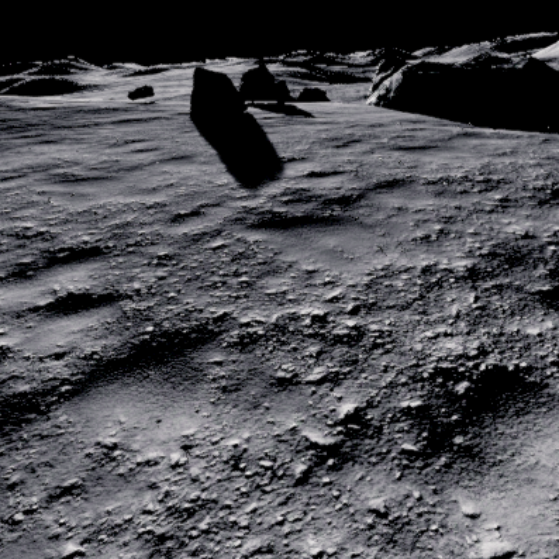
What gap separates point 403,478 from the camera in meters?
2.18

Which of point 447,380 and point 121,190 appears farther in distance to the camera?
point 121,190

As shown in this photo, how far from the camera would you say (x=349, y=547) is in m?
1.93

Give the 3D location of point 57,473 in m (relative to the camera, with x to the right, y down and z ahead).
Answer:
(-1.12, 0.98, 2.42)

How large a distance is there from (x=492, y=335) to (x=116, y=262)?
3.51 metres

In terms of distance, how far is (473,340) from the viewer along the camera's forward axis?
120 inches

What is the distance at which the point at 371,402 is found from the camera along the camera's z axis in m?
2.64

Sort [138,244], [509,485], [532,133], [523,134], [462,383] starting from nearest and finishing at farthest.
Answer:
[509,485] < [462,383] < [138,244] < [523,134] < [532,133]

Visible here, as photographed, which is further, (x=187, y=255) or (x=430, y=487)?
(x=187, y=255)

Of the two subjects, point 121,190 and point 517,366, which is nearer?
point 517,366

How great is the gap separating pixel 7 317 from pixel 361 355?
2899 millimetres

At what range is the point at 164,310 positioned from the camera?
375cm

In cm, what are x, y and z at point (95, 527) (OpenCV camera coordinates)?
(-82, 110, 214)

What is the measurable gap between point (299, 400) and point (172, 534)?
3.13 ft

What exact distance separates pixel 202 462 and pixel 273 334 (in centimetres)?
113

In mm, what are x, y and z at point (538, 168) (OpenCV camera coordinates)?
(3947, -1698, 6534)

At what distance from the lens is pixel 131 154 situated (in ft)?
29.0

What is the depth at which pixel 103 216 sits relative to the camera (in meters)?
5.84

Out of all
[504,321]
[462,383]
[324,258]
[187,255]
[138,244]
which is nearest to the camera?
[462,383]

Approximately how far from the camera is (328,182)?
21.2ft

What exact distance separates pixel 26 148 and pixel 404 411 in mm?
10290

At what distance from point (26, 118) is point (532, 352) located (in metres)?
15.5

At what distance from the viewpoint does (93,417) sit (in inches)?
108
